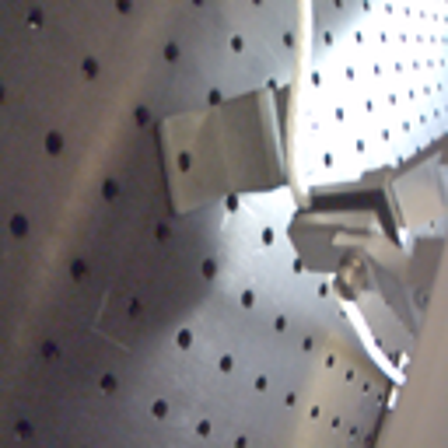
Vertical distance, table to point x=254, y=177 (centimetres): 2.0
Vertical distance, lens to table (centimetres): 12.9
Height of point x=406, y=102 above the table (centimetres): 0.0
